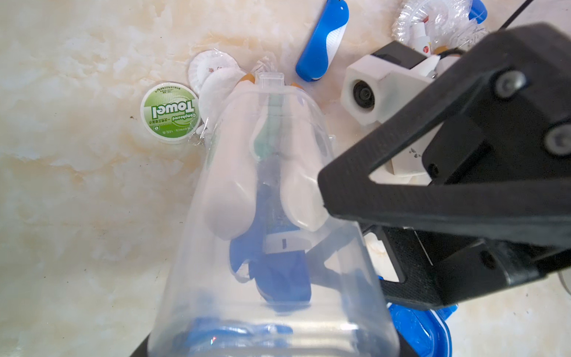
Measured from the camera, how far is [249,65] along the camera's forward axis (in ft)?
0.746

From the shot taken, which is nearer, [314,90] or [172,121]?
[172,121]

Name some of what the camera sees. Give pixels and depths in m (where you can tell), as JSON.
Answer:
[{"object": "marble tabletop", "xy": [27, 161], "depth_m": 0.164}, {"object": "folding toothbrush", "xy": [280, 275]}, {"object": "compressed-towel disc", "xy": [170, 114], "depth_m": 0.199}, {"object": "clear jar", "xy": [271, 314]}]

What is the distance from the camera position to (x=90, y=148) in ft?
0.583

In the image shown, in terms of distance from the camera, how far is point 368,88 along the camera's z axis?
17.3cm

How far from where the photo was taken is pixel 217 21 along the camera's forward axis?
0.738ft

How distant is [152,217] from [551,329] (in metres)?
0.412

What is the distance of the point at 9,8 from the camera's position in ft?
0.577

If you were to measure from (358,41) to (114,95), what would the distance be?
240 millimetres

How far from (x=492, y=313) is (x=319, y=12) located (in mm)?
335

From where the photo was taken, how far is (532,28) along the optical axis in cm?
8.3

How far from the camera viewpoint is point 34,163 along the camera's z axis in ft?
0.543

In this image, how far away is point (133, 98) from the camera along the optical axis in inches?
7.57

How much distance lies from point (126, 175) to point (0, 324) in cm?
11.6

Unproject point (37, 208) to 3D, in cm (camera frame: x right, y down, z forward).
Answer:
(-17.5, 2.0, 16.2)

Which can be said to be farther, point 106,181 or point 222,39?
point 222,39

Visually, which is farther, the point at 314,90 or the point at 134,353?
the point at 314,90

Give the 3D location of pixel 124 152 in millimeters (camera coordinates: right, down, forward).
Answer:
(-126, -19, 184)
